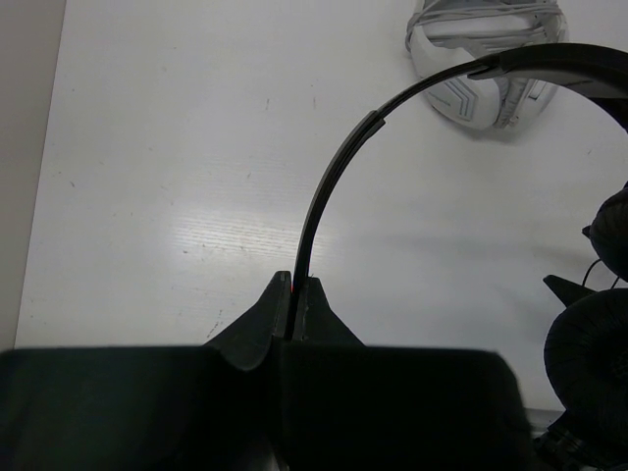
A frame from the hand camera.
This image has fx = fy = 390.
Of pixel x=39, y=362 and pixel x=590, y=64, the one sitting further away is pixel x=590, y=64.
Of pixel x=441, y=62 and pixel x=214, y=73, the one sitting further away is pixel x=214, y=73.
From where the picture was taken, pixel x=69, y=139 is about 52 cm away.
